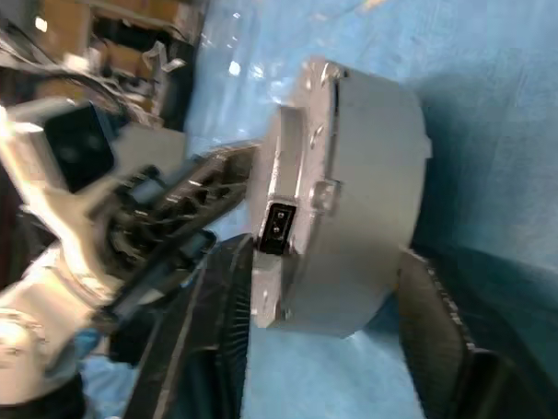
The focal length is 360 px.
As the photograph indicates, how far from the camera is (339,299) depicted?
0.095 metres

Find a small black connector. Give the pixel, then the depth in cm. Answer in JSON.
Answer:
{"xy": [278, 225], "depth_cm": 10.1}

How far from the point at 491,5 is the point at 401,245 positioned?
0.231ft

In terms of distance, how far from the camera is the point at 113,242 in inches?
6.95

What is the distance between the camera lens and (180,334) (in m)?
0.064

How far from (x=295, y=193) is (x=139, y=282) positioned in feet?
0.375

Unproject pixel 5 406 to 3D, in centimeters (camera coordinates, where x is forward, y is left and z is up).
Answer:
(21.8, 16.7, -12.0)

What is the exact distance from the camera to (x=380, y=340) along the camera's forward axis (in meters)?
0.116

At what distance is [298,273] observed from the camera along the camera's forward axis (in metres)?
0.089

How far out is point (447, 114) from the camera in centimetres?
10.6

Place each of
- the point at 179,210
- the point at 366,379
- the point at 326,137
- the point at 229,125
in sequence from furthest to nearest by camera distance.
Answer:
the point at 229,125 > the point at 179,210 > the point at 366,379 > the point at 326,137

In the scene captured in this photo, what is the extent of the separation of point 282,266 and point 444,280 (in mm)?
42

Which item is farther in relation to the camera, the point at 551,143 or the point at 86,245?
the point at 86,245

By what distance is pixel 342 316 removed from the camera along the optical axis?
100mm

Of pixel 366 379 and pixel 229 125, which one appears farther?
pixel 229 125

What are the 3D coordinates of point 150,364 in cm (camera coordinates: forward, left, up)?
(6.0, 2.1, -2.6)

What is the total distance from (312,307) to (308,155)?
40 mm

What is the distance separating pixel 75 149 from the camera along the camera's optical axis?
0.173 metres
